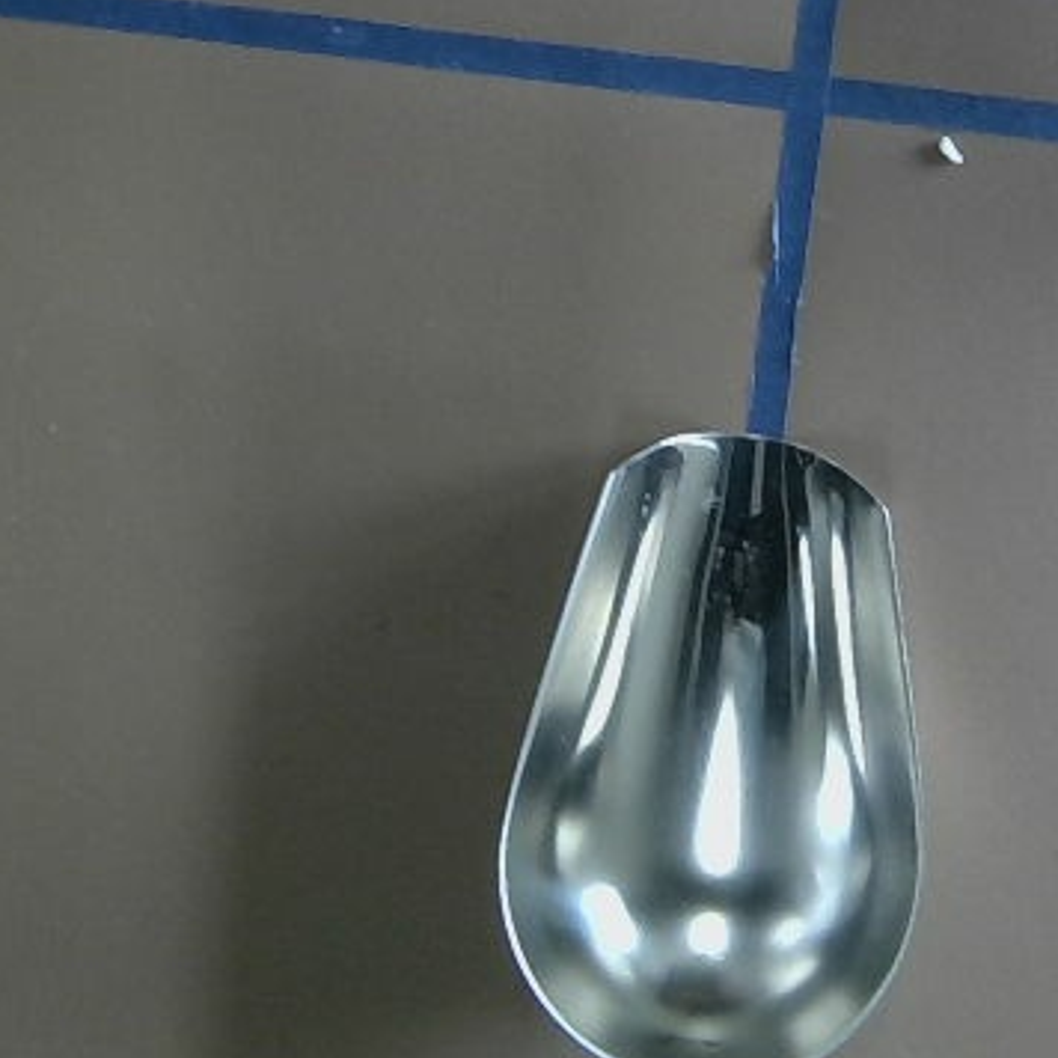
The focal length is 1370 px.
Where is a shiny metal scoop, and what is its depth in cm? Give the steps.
Position in the image: (708, 836)
Edge pixels: (518, 771), (916, 771)
Span in pixels = 916 - 518 = 398 px
Actual span ≈ 9.6 cm
Distance = focal length × actual span / span in pixels = 1370 × 9.6 / 398 = 33.0 cm
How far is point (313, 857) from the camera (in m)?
0.356
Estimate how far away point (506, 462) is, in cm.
35.5
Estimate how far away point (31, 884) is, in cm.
35.8
